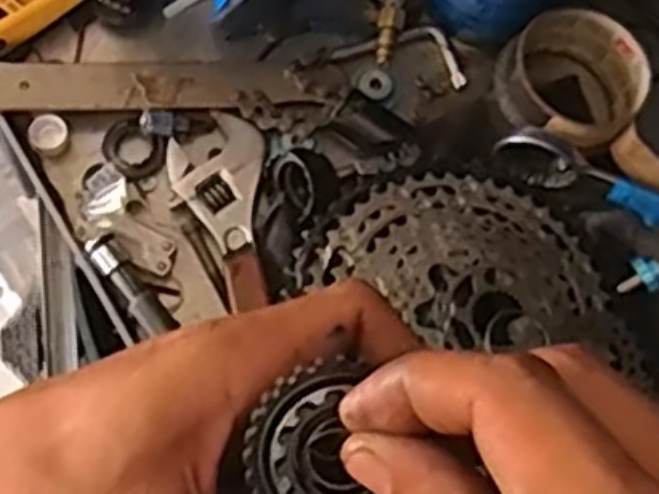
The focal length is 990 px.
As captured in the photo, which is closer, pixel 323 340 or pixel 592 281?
pixel 323 340

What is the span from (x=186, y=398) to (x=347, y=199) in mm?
348

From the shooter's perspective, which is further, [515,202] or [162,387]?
[515,202]

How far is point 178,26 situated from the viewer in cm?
64.0

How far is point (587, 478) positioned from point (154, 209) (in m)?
0.451

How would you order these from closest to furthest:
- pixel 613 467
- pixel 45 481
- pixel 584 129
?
pixel 613 467 → pixel 45 481 → pixel 584 129

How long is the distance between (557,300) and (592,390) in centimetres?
37.0

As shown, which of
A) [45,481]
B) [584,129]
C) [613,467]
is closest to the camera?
[613,467]

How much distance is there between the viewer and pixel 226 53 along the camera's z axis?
2.075 feet

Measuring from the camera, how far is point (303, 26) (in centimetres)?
64.1

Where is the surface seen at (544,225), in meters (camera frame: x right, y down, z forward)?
(0.126, -0.013, 0.601)

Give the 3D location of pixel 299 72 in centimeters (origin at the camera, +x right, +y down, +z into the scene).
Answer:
(-1.9, -10.9, 61.7)

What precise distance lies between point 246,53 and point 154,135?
82 mm

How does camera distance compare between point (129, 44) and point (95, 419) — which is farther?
point (129, 44)

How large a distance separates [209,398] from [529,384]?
88 millimetres

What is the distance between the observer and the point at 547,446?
0.191 metres

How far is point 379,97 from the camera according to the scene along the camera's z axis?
24.78 inches

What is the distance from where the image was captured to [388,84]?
24.85 inches

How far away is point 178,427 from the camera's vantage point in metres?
0.253

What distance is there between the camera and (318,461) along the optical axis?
253 millimetres

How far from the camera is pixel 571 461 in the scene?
18.7 cm

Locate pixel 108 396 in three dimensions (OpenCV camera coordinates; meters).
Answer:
(-0.058, 0.039, 0.256)

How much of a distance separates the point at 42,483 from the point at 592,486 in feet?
0.461
